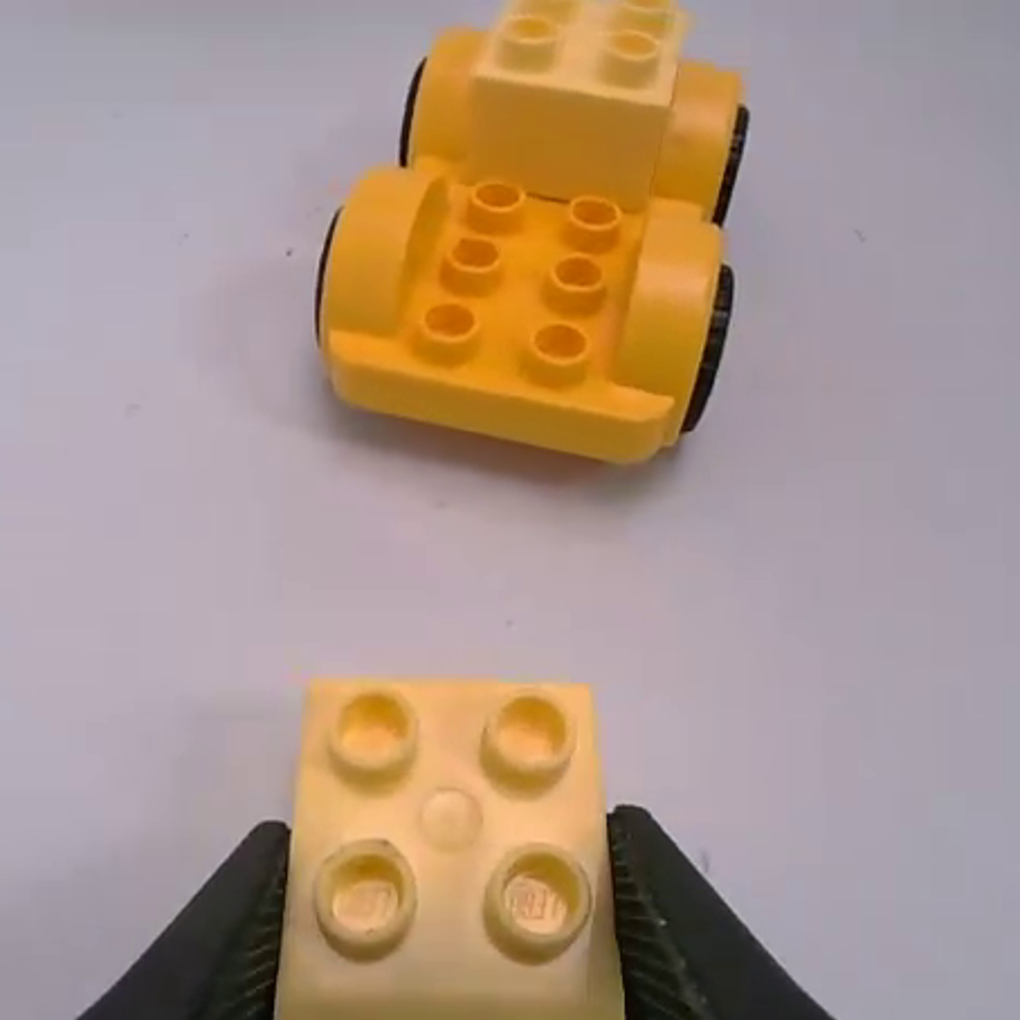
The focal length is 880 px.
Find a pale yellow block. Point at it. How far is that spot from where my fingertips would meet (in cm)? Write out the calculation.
Where the fingertips would meet: pixel (450, 866), depth ≈ 9.5 cm
Pale yellow block: pixel (574, 77), depth ≈ 13.8 cm
Ahead = object depth − fingertip depth = 13.8 − 9.5 = 4.3 cm
Right of the fingertips ≈ 2.0 cm
Down from the fingertips ≈ -10.9 cm
Straight-line distance = √(ahead² + right² + down²) = √(4.3² + 2.0² + (-10.9)²) = 11.9 cm
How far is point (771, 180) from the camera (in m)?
0.196
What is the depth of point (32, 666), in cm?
12.2
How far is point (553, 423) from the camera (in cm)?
12.9
